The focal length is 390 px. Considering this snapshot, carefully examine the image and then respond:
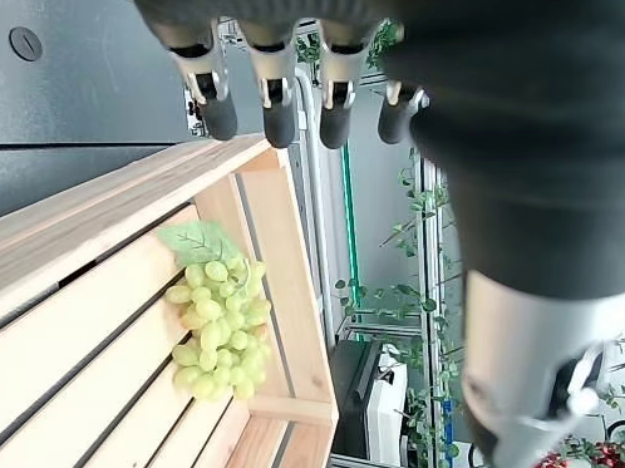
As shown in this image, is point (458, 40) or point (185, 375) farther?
point (185, 375)

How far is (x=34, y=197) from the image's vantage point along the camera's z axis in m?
0.27

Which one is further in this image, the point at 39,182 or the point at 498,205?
the point at 39,182

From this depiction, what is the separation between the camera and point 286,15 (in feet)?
0.27

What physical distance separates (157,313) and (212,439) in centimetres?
15.3

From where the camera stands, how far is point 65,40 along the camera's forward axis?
0.995ft

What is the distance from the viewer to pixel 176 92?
0.41 m

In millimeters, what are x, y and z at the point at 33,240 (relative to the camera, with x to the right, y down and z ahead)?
(-124, 3, 178)

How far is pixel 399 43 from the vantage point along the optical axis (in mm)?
62

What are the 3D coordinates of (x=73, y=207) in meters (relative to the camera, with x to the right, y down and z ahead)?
(-0.134, -0.014, 0.225)

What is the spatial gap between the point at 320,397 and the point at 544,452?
1.316ft

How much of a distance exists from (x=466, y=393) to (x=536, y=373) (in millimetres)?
19

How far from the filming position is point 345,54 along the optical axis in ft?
0.46

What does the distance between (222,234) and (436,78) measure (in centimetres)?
34.8

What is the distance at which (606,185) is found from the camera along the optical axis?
1.86 inches

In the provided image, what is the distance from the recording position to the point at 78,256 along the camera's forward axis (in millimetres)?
156

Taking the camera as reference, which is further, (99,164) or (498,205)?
(99,164)
